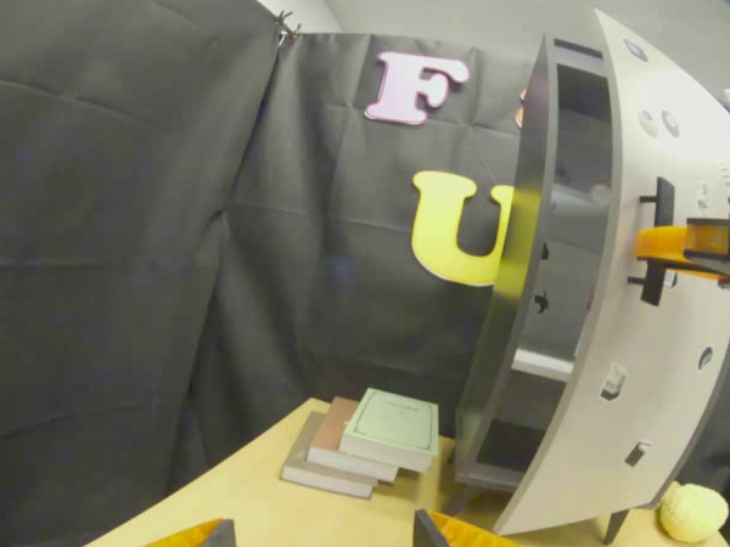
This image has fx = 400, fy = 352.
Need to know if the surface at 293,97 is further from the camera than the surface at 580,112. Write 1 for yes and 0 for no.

1

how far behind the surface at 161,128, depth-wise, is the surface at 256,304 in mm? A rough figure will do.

About 320 millimeters

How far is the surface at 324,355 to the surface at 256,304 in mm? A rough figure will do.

About 295 millimeters

